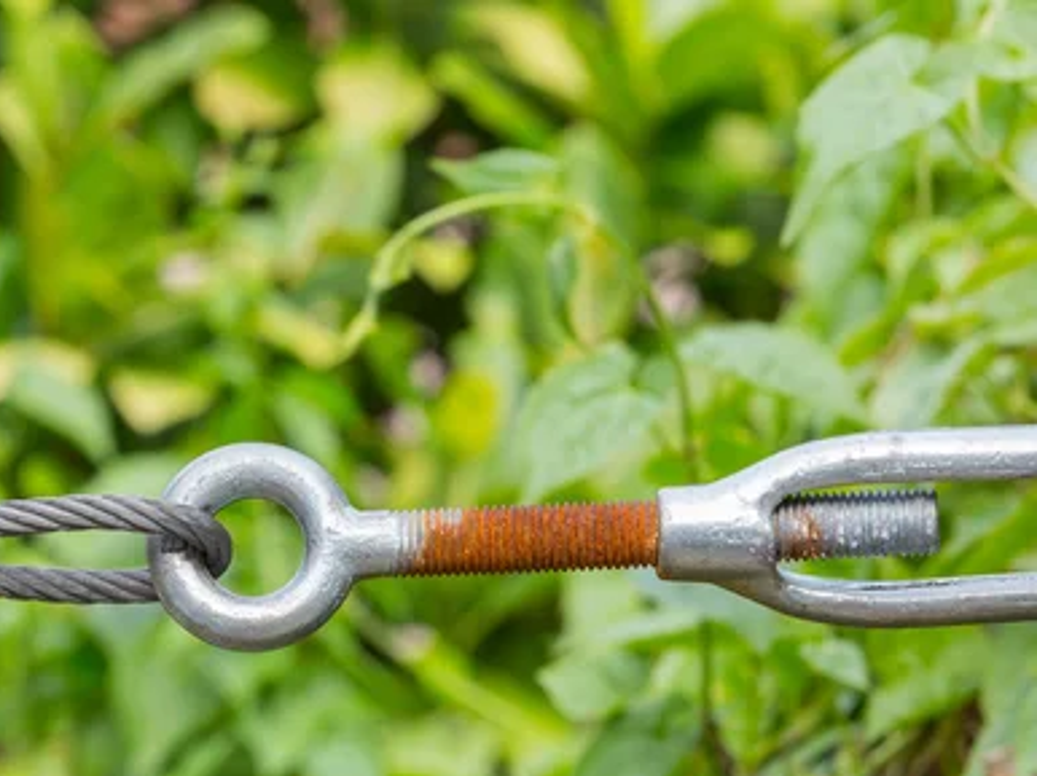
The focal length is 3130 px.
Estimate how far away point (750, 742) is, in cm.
93.3
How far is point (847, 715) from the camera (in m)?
0.931
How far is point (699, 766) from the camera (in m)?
0.929
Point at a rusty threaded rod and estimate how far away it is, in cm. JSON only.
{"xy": [640, 532], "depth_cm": 72.1}
